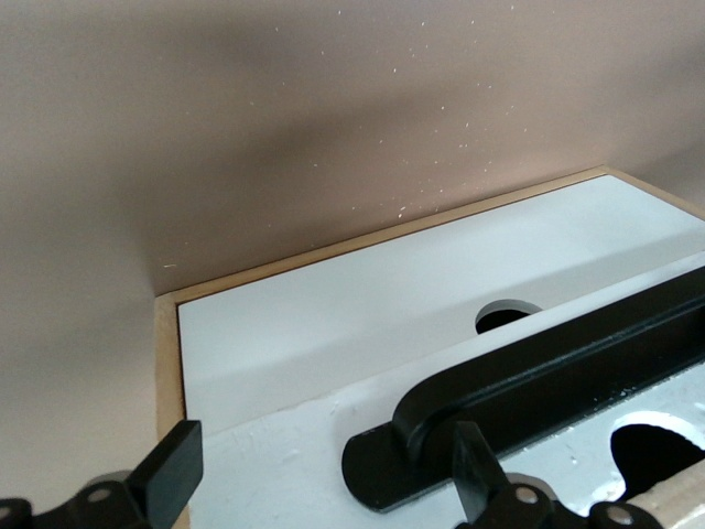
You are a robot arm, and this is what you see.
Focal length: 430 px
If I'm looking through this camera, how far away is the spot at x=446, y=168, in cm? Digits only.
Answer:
28.4
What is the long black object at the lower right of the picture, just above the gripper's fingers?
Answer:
It is a black handle mounted on a white surface.
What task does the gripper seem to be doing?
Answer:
Probably reaching for a handle to pull it.
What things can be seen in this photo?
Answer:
There is a white board with wooden edging, a white surface with a black handle, round holes, a brownish surface with small pale specks, and two black gripper fingers.
